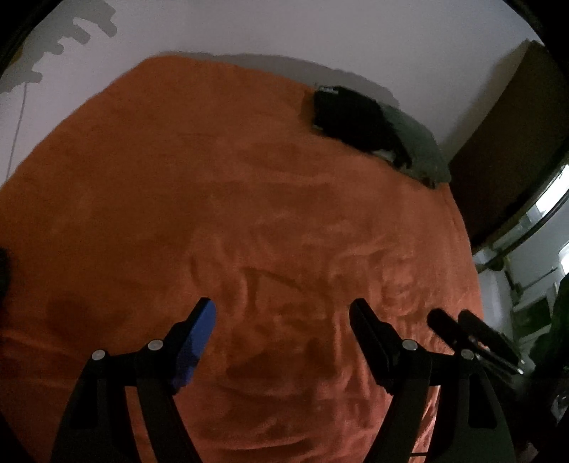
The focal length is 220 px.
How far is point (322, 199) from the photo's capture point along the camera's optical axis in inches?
18.55

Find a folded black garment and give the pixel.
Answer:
(350,118)

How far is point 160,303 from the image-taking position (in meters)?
0.27

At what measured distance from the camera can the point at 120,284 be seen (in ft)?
0.85

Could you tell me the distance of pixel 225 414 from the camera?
0.21 metres

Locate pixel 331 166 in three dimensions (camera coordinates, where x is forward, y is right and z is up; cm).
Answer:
(54.5, 12.5, 19.2)

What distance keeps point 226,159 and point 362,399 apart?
53.6 cm

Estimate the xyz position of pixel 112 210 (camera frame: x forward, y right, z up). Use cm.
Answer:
(31.5, -32.1, 5.4)

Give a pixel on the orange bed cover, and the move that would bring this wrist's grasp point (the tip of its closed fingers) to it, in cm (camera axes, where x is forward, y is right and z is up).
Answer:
(177,196), offset (24.2, -19.9, 11.5)

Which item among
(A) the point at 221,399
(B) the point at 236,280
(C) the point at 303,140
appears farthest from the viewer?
(C) the point at 303,140

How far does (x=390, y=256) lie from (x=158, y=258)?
0.45 metres

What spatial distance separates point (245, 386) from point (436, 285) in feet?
1.58

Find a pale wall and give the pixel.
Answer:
(284,32)

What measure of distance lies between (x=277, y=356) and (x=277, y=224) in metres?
0.23

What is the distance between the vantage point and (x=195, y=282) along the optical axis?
303 millimetres

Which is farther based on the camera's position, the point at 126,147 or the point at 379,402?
the point at 126,147

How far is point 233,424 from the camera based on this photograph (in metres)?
0.20

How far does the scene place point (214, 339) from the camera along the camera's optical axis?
268 millimetres

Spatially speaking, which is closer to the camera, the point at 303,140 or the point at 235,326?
the point at 235,326

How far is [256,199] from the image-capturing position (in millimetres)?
420
